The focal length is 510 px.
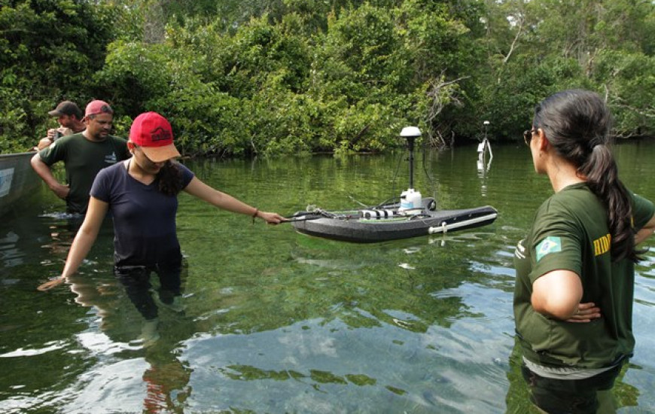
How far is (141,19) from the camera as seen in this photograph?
20281 millimetres

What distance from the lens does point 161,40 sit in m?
34.8

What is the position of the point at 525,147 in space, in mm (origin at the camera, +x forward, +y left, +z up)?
(36094, -13861, 4145)

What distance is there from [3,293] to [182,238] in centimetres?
293

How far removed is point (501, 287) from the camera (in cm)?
550

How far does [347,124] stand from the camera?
25719mm

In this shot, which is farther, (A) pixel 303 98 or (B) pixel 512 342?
(A) pixel 303 98

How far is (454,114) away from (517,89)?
7.38 m

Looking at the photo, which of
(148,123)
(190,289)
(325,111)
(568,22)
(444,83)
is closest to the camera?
(148,123)

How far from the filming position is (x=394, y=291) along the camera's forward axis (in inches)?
211

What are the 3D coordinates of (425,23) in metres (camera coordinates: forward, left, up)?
(32.09, -6.13, 11.43)

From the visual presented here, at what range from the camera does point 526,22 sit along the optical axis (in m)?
50.0

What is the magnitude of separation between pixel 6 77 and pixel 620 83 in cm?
4293

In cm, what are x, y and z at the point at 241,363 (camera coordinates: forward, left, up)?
(366, 61, -111)

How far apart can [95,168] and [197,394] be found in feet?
12.1

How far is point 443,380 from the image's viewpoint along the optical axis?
11.2 ft

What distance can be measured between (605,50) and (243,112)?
119ft

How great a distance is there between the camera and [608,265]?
2064 mm

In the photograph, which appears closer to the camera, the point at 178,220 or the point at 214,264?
the point at 214,264

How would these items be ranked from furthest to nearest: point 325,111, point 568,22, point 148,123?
1. point 568,22
2. point 325,111
3. point 148,123

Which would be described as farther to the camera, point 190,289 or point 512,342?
point 190,289

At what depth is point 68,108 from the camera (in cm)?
659

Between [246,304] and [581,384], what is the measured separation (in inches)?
129
